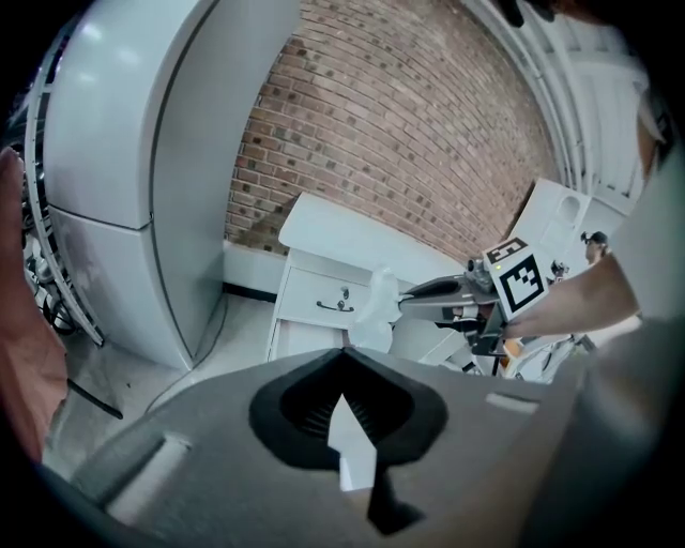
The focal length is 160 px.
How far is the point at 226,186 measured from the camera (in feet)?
1.884

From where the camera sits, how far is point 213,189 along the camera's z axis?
0.473 metres

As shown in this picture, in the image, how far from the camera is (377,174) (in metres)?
0.770

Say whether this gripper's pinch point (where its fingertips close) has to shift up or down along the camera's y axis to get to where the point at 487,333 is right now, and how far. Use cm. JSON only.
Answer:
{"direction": "down", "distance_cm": 2.2}

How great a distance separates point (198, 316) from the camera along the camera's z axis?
581 millimetres

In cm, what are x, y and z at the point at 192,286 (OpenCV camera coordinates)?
(-57.8, 5.7, 49.0)

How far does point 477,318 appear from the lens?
0.559ft

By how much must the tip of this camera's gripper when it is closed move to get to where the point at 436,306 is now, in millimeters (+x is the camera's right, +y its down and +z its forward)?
(112, -8, 79)

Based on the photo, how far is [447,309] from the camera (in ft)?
0.596

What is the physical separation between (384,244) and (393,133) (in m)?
0.629

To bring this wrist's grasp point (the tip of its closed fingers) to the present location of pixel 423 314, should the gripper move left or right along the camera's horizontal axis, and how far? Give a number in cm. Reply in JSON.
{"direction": "right", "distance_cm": 10.2}

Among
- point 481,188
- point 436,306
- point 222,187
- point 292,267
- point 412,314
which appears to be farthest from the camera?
point 481,188

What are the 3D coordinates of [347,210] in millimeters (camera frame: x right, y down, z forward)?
(25, -312, 794)

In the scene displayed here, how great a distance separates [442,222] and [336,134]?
34.46 inches

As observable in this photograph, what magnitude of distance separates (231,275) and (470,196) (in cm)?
170.4

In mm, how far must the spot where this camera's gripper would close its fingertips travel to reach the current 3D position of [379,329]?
111

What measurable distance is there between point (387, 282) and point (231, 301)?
3.482ft

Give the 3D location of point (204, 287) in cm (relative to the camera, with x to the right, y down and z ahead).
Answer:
(-64.5, 7.5, 62.4)

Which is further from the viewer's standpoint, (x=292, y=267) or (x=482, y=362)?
(x=482, y=362)

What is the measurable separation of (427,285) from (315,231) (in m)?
0.252

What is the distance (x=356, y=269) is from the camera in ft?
1.313

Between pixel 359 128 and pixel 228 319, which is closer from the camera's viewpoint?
pixel 359 128

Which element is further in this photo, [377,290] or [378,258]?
[378,258]

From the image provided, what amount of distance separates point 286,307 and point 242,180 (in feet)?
2.237

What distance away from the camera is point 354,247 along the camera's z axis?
1.238 feet

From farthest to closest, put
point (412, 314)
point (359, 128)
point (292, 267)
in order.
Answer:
point (359, 128) → point (292, 267) → point (412, 314)

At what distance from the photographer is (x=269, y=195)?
73.4cm
